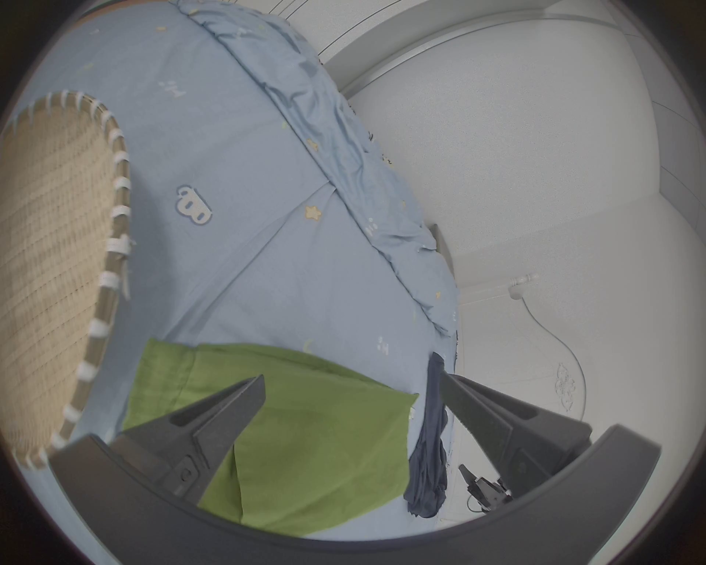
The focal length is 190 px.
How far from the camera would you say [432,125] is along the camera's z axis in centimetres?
96.2

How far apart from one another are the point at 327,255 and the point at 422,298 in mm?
414

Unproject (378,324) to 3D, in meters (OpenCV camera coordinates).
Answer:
(0.056, 0.091, 0.404)

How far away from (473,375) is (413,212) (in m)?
0.877

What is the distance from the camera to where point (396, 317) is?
481 mm

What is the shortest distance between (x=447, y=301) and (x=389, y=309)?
1.263ft

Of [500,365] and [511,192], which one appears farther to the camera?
[511,192]

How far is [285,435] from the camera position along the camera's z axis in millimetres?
170

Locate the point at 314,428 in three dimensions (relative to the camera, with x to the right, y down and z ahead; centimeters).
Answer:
(-4.7, 18.2, 20.0)

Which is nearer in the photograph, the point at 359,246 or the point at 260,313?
the point at 260,313

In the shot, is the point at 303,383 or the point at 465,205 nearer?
the point at 303,383

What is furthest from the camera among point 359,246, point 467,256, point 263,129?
point 467,256

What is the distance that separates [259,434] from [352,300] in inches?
10.01

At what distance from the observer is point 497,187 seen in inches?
43.06

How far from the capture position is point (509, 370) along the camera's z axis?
2.398ft

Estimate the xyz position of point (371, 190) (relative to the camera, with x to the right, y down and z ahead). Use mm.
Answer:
(47, -227, 439)

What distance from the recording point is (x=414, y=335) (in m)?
0.549

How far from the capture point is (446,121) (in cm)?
91.4

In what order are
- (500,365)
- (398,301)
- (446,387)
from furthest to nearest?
(500,365)
(398,301)
(446,387)

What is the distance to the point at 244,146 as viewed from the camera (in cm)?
22.9

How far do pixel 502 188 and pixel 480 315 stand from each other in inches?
37.18

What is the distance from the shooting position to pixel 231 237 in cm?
19.8

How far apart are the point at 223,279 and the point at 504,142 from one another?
5.342 feet
